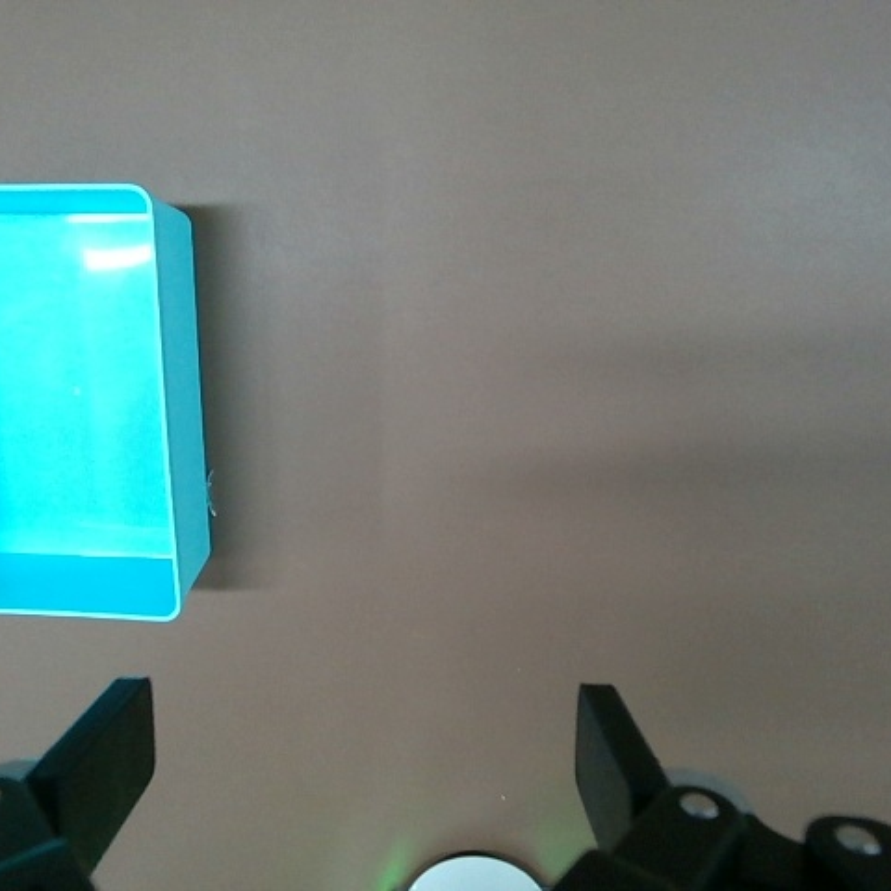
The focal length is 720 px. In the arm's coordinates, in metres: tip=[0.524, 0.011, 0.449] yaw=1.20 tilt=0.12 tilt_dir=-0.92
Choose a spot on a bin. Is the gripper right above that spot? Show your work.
Bin: pixel (182, 407)
Going straight down, the gripper lands at: (435, 422)
Gap right in the picture ≈ -0.196 m
Gap up in the picture ≈ 0.023 m
Picture right, in the arm's axes = (cos(yaw), sin(yaw)) = (cos(1.20), sin(1.20)) = (0.362, 0.932)
Picture up, in the arm's axes = (-sin(yaw), cos(yaw)) = (-0.932, 0.362)
Move = gap right × picture right + gap up × picture up = -0.196 × (0.362, 0.932) + 0.023 × (-0.932, 0.362) = (-0.092, -0.174) m
Goal = tip + move = (0.524, 0.011) + (-0.092, -0.174) = (0.432, -0.163) m
Length of the move = √((-0.092)² + (-0.174)²) = 0.197 m
Lined up (within 0.02 m)? 0.197 ≥ 0.02, so no
